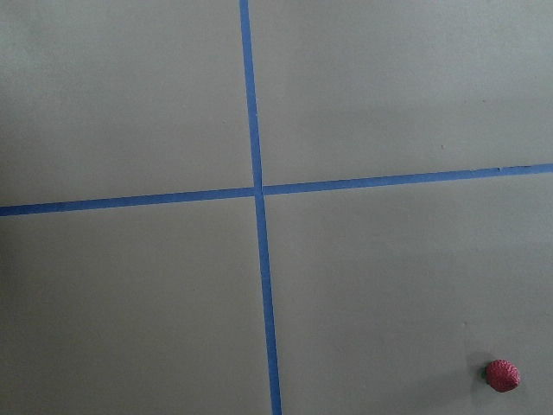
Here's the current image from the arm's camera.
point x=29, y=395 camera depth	15.9 inches
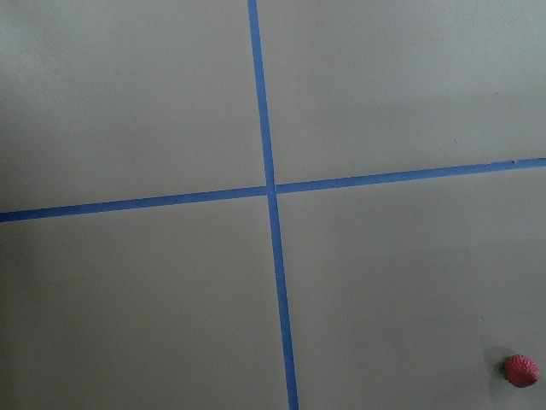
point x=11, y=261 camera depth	16.5 inches
